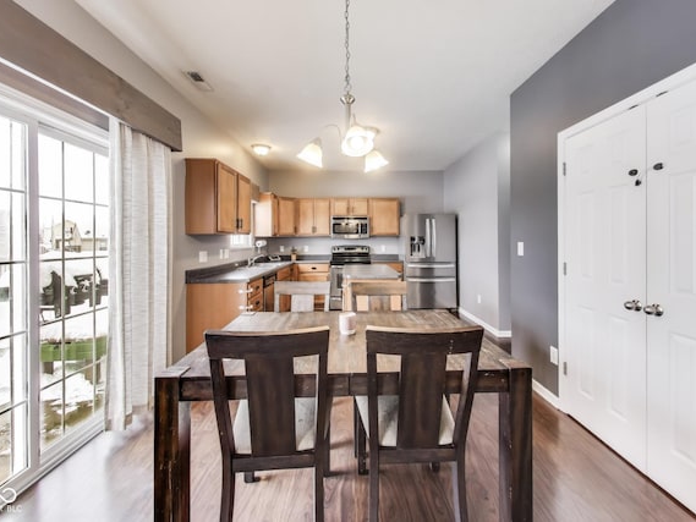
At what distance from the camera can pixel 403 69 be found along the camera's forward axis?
256cm

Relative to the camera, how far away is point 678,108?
148cm

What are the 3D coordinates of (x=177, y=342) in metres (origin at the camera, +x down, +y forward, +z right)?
(0.73, 2.95, -1.51)

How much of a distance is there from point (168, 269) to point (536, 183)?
9.80 ft

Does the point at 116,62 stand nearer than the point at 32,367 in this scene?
No

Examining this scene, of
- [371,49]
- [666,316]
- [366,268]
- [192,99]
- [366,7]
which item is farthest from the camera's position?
[366,268]

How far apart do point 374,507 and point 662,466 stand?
1.53 m

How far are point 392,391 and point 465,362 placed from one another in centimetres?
29

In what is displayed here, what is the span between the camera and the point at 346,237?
616 cm

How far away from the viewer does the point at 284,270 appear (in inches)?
199

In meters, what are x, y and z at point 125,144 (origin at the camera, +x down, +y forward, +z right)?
(-0.75, 2.15, -1.43)

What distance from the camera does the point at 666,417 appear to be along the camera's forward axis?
61.7 inches

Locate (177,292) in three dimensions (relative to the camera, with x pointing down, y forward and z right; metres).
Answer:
(0.28, 2.94, -1.50)

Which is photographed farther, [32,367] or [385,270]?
[385,270]

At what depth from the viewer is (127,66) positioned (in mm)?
2278

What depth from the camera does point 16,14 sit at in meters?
1.45

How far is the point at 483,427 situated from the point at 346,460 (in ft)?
3.23

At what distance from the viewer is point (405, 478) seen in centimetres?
170

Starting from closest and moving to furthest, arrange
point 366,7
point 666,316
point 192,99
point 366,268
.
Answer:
1. point 666,316
2. point 366,7
3. point 192,99
4. point 366,268

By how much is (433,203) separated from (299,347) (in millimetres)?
5688

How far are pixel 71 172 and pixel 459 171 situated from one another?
5.03 m

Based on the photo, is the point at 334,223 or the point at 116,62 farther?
the point at 334,223

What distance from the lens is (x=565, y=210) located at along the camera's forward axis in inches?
88.8
